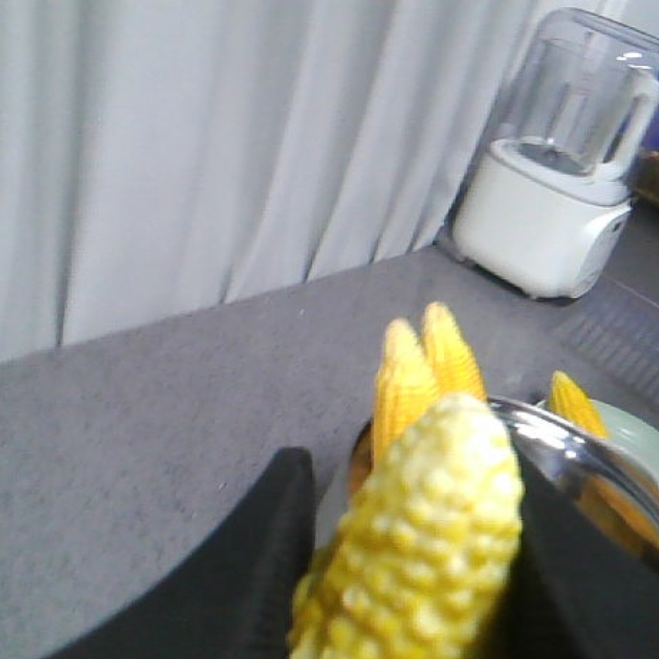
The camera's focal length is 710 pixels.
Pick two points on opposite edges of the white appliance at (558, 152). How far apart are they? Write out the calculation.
Actual size ≈ 20.3 cm
Edge pixels: (498, 126), (626, 181)
Size in the image = √((626 − 498)² + (181 − 126)²) = 139 px
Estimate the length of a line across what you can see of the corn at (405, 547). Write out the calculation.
Actual size ≈ 2.1 cm
Edge pixels: (339, 530), (508, 574)
Size in the image = √((508 − 339)² + (574 − 530)²) = 175 px
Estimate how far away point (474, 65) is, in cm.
87.4
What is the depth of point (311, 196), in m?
0.79
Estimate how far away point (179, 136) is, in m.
0.57
